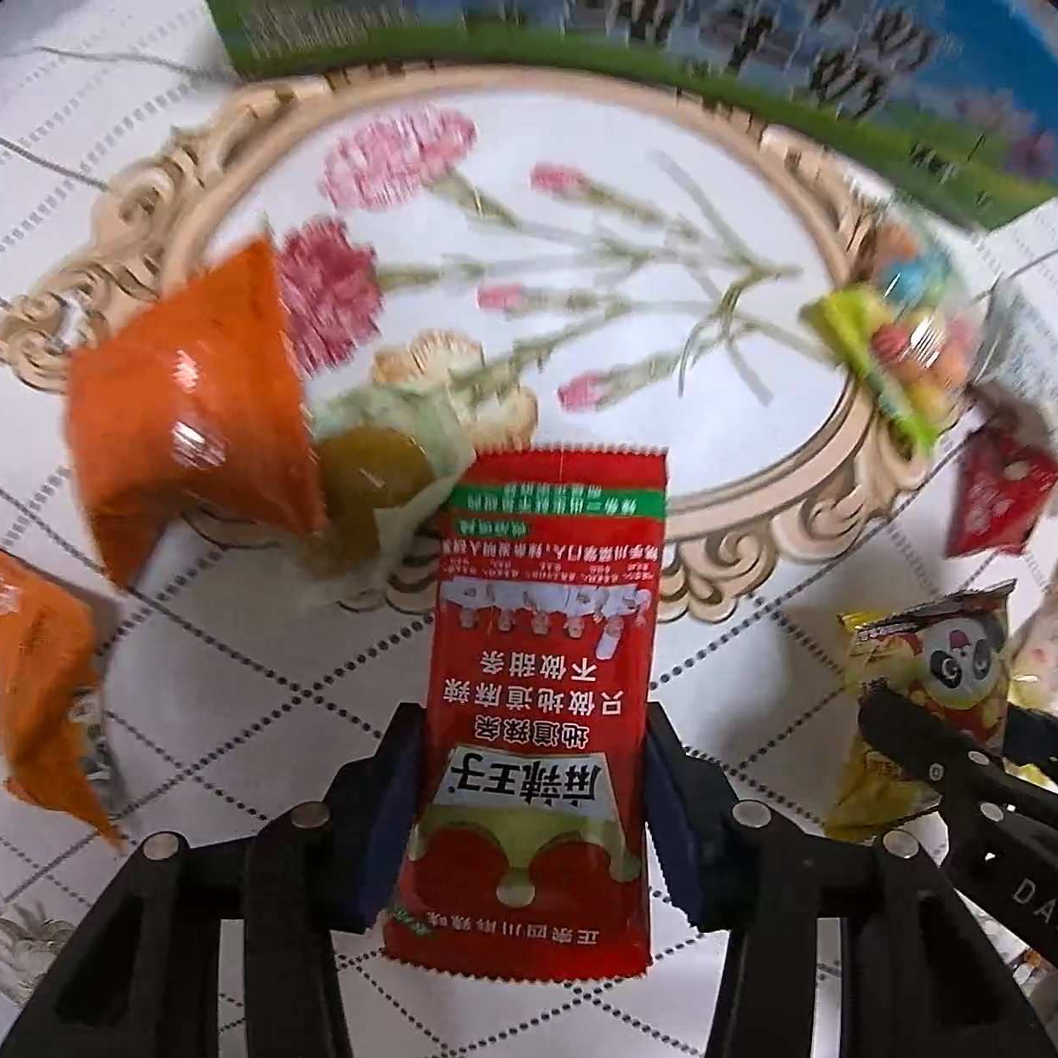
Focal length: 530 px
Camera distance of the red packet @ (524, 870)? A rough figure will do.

10 centimeters

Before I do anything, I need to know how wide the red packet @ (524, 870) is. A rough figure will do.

5 centimeters

